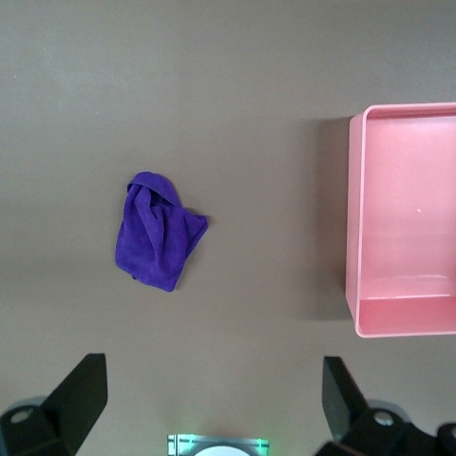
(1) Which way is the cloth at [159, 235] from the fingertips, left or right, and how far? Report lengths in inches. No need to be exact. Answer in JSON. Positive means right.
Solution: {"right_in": -4}
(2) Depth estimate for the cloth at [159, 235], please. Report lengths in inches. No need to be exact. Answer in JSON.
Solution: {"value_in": 22}
